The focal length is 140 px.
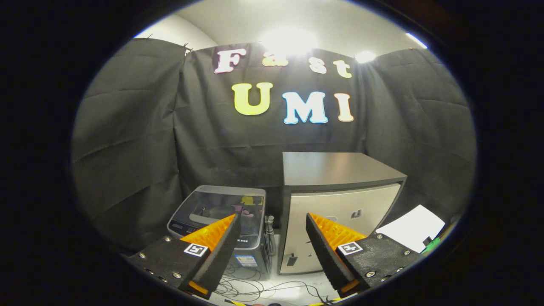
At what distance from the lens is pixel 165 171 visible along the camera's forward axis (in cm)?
72.9

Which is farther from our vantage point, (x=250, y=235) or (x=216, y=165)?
(x=216, y=165)

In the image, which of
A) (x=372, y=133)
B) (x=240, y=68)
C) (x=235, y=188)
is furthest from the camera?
(x=372, y=133)

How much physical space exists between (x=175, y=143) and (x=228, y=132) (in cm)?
42.8

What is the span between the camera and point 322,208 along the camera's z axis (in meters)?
0.337

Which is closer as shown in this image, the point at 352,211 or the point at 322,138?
the point at 352,211

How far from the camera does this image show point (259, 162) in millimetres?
1081

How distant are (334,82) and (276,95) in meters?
0.579

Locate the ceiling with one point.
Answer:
(298, 21)

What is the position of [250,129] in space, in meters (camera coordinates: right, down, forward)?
(-0.187, -0.257, 1.048)

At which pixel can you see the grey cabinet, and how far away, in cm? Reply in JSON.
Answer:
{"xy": [335, 191], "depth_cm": 31.7}

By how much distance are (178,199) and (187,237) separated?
39.58 inches

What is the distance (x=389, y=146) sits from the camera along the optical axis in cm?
86.9

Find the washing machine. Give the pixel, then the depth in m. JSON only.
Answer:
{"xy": [221, 199], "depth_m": 0.580}

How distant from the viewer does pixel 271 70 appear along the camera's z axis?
37.82 inches

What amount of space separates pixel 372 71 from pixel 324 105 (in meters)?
0.781

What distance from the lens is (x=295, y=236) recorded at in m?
0.377

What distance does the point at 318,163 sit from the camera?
1.515ft

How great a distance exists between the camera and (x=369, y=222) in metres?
0.355

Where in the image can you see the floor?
(293,282)

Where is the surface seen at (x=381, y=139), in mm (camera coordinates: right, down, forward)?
(926, -194, 936)
